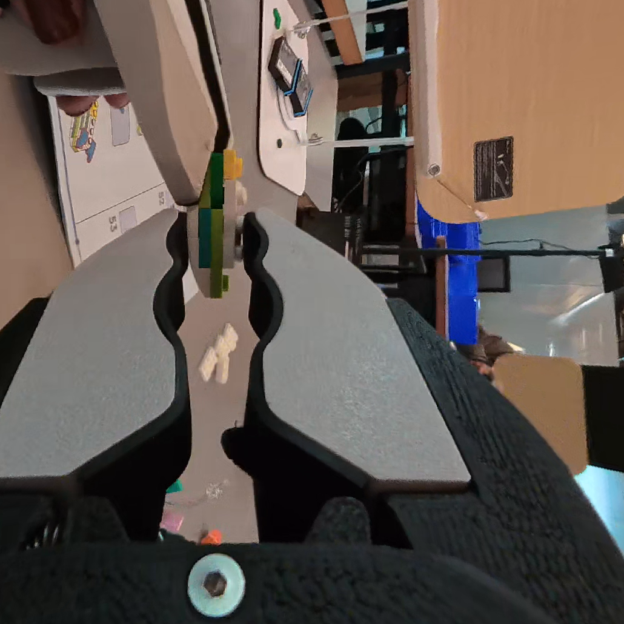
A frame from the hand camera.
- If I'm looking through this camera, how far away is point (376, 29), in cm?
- 234.4 cm
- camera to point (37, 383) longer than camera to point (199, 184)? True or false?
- False
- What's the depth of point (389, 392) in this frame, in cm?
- 8.1 cm
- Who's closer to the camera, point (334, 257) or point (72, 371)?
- Point (72, 371)
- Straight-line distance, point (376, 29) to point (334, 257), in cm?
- 265.1 cm
